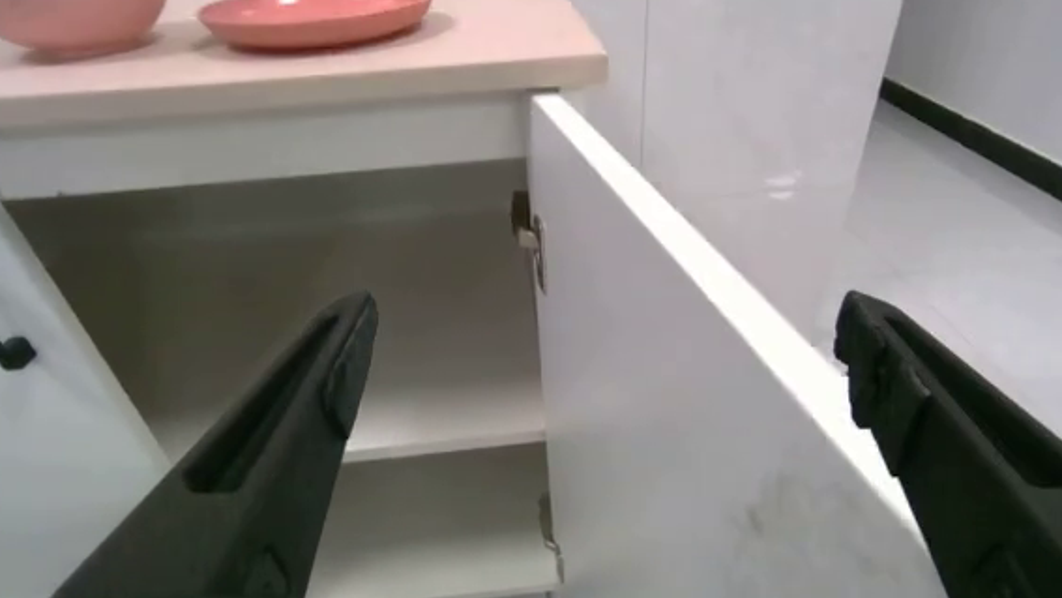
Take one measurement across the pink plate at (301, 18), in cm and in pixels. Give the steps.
Actual size ~ 14.9 cm
Opposite edges: (199, 18), (422, 18)
Apparent size = 422 - 199 = 223 px
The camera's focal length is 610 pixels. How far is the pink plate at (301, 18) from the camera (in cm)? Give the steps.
Depth = focal length * actual size / apparent size = 610 * 14.9 / 223 = 40.8 cm
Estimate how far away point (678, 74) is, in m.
0.952
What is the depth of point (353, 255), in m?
0.836
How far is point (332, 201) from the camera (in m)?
0.883
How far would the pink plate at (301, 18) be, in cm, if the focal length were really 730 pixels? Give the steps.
Depth = focal length * actual size / apparent size = 730 * 14.9 / 223 = 48.8 cm
